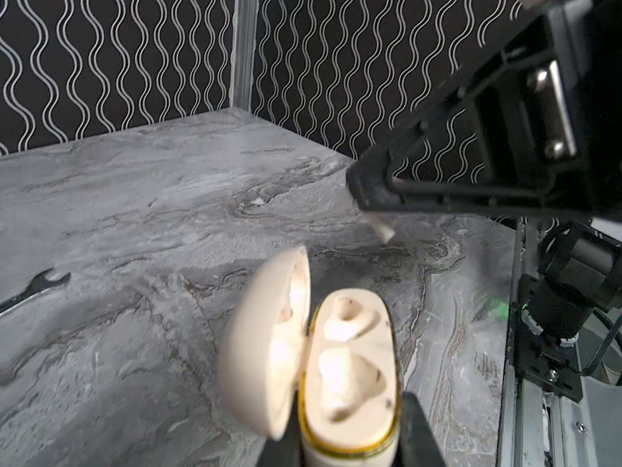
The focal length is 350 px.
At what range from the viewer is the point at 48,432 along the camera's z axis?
0.28 metres

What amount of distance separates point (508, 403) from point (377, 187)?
340 mm

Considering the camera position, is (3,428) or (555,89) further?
(3,428)

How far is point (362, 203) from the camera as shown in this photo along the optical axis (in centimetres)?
12.7

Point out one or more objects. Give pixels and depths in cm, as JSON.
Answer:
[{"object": "cream charging case", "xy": [351, 382], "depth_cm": 8.0}]

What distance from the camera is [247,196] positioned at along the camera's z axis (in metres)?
0.58

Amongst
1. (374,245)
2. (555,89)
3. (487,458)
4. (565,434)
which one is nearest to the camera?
(555,89)

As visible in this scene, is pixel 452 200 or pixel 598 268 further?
pixel 598 268

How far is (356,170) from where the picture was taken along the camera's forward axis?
12.5 centimetres

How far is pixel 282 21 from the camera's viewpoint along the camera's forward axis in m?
0.81

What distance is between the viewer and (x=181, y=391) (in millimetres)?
319

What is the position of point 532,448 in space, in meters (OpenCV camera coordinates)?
(0.208, 0.187, 0.316)

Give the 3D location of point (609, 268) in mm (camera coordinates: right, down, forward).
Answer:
(311, 34, 332)

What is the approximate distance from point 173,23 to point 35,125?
30.1cm

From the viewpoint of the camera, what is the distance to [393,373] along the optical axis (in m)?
0.08

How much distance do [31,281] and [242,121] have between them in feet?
1.78

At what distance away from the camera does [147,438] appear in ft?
0.95

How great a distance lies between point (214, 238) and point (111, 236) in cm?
11.4
